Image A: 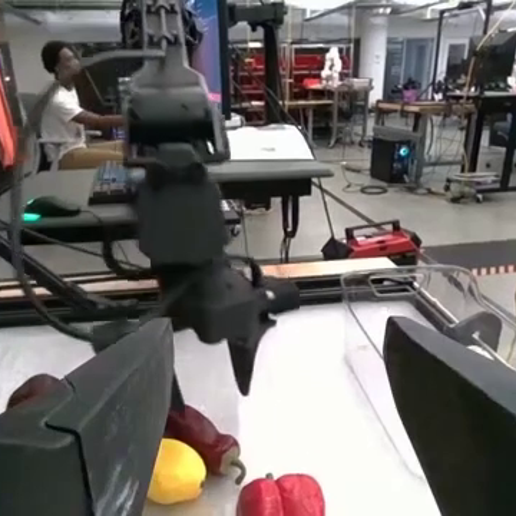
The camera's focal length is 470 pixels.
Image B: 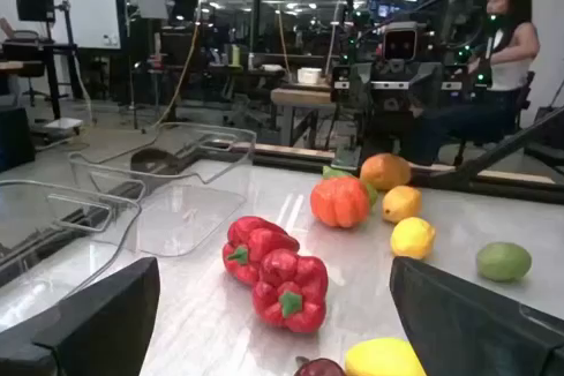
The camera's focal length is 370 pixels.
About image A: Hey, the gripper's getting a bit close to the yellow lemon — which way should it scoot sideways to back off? right
